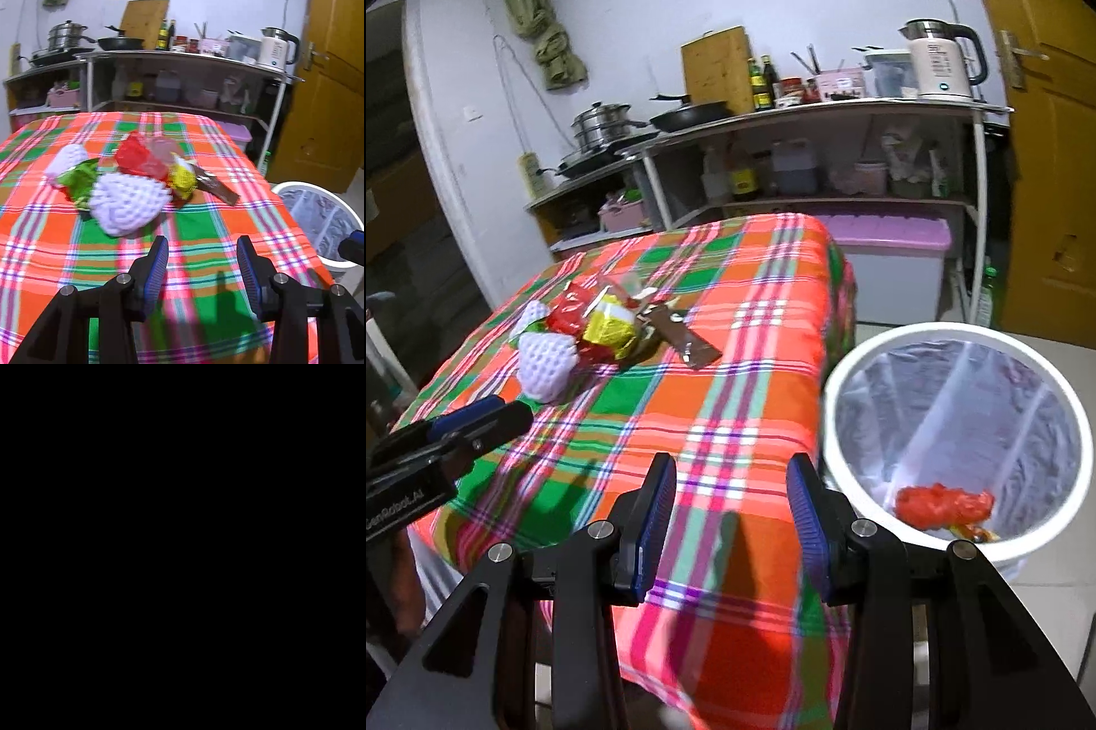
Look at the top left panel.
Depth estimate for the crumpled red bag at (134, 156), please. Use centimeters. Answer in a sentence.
In this image, the depth of the crumpled red bag at (134, 156) is roughly 22.4 cm.
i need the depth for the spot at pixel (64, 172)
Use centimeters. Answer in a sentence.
Seen from the camera, the spot at pixel (64, 172) lies at a depth of 21.0 cm.
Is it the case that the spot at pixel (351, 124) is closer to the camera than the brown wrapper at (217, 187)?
No
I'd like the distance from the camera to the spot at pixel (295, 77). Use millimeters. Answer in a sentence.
The depth of the spot at pixel (295, 77) is 769 mm.
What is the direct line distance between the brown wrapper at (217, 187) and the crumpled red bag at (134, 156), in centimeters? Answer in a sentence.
A string stretched from the brown wrapper at (217, 187) to the crumpled red bag at (134, 156) would measure 11.6 cm.
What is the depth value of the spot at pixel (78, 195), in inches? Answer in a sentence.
In this image, the depth of the spot at pixel (78, 195) is roughly 8.2 in.
